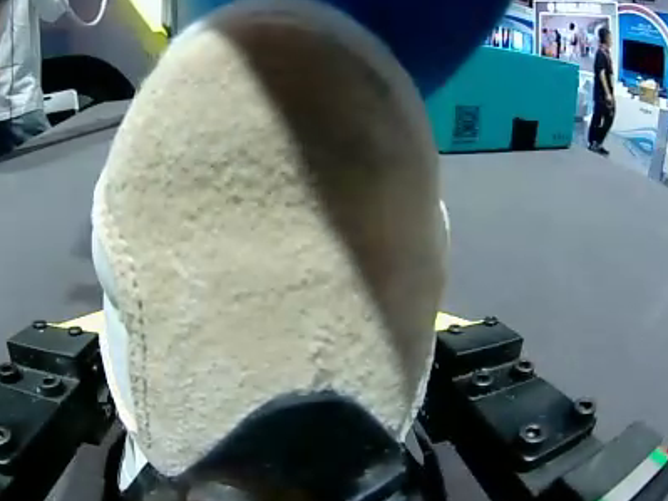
(1) Depth order question: does the surface at [529, 322] come after the shoe near [258, 245] going away from the camera? Reply YES or NO.
Solution: YES
(2) Depth order question: does the surface at [99, 37] come after the surface at [270, 404] going away from the camera? Reply YES or NO.
Solution: YES
(3) Depth order question: does the surface at [315, 376] come after the surface at [523, 106] going away from the camera? Reply YES or NO.
Solution: NO
